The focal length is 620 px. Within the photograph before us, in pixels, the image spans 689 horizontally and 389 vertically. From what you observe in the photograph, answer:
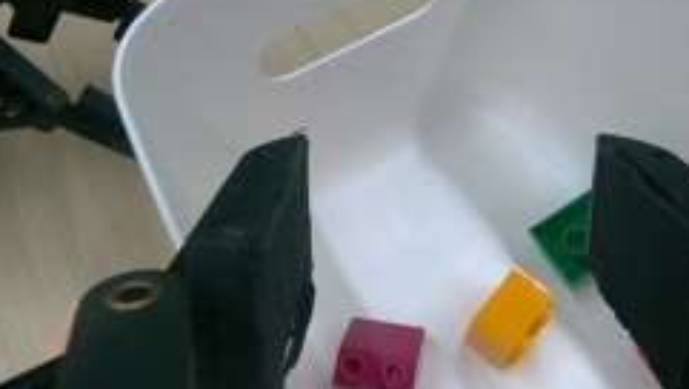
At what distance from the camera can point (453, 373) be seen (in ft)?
0.903

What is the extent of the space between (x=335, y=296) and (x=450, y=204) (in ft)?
0.240

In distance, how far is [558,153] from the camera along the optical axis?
0.306 metres

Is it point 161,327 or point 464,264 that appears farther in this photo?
point 464,264

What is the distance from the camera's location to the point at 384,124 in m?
0.310

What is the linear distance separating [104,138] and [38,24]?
8.1 cm

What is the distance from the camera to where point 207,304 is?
0.073 metres

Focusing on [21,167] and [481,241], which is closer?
[481,241]

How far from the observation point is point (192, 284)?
2.87 inches

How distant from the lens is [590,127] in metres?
0.279

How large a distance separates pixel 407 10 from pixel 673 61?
19.5 cm

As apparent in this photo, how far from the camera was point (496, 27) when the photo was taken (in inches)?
10.97

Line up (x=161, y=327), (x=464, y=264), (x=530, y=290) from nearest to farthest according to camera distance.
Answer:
(x=161, y=327) < (x=530, y=290) < (x=464, y=264)

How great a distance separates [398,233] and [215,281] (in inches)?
9.52

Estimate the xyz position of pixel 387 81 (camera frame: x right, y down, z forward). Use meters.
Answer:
(0.020, -0.052, 0.284)

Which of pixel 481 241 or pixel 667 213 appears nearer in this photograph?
pixel 667 213

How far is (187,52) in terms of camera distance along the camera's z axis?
0.686 ft

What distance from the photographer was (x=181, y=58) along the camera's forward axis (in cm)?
20.9

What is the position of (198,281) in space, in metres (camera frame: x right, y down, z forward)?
(-0.016, 0.010, 0.073)

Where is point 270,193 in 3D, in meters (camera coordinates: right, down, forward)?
(-0.009, 0.000, 0.082)

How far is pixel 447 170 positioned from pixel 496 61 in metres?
0.062

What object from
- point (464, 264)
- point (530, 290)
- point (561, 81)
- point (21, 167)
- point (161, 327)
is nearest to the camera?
point (161, 327)

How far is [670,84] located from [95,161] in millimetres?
286
